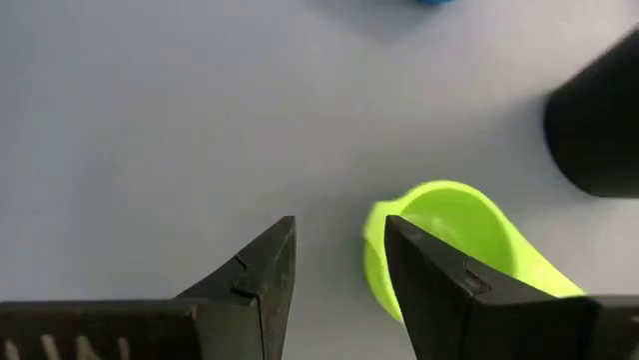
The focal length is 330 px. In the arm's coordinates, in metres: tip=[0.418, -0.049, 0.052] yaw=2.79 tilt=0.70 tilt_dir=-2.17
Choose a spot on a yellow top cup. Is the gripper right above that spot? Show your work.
Yellow top cup: at (442, 205)
Going straight down, the gripper lands at: (317, 250)
Gap right in the picture ≈ 0.056 m
Gap up in the picture ≈ 0.021 m
Picture right, in the arm's axes = (cos(yaw), sin(yaw)) = (cos(2.79), sin(2.79)) = (-0.939, 0.344)
Picture up, in the arm's axes = (-sin(yaw), cos(yaw)) = (-0.344, -0.939)
Move = gap right × picture right + gap up × picture up = 0.056 × (-0.939, 0.344) + 0.021 × (-0.344, -0.939) = (-0.060, 0.000) m
Target = tip + move = (0.418, -0.049) + (-0.060, 0.000) = (0.358, -0.049) m
Distance to move = √((-0.060)² + 0.000²) = 0.060 m
Lined up (within 0.02 m)? 0.060 ≥ 0.02, so no
